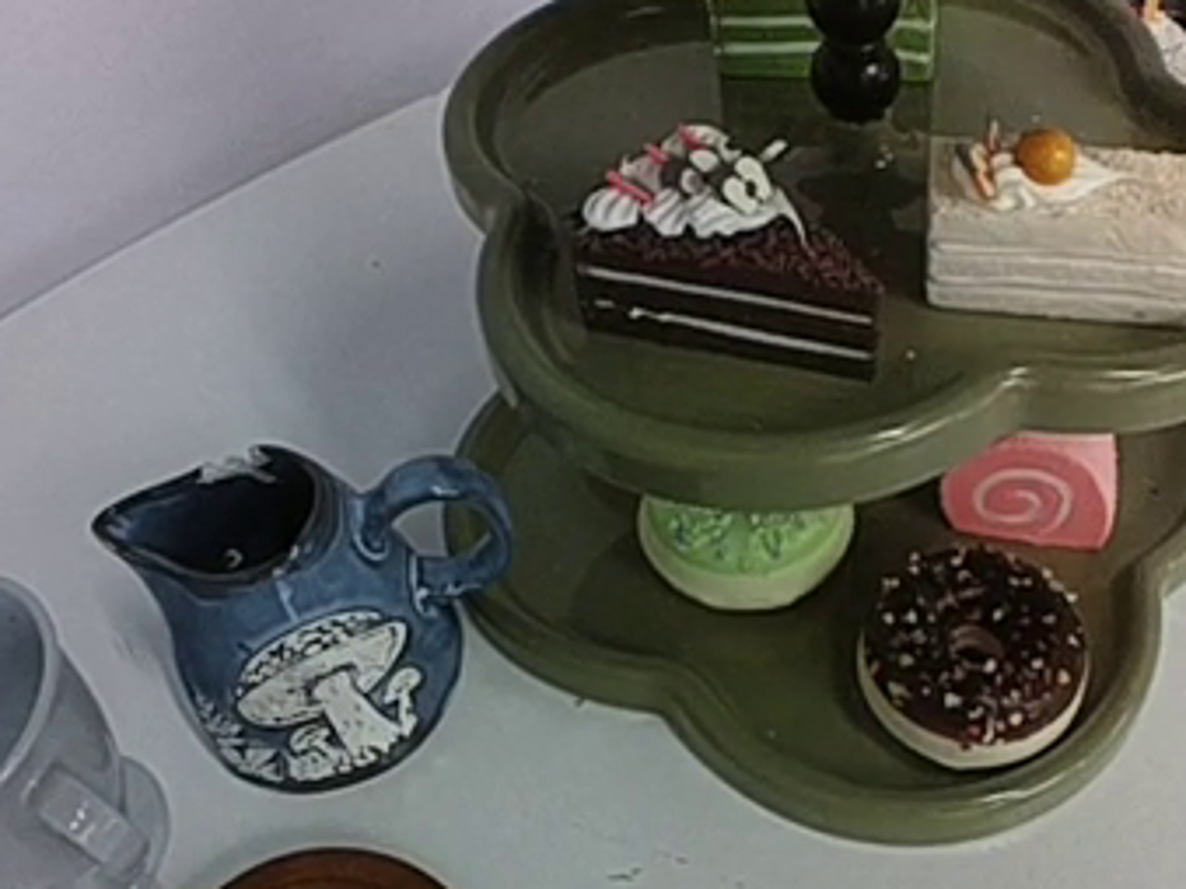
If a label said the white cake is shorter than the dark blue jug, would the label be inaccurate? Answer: no
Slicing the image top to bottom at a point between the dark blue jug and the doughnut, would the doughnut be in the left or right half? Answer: right
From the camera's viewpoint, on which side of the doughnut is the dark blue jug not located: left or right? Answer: right
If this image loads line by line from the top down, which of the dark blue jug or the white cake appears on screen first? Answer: the white cake
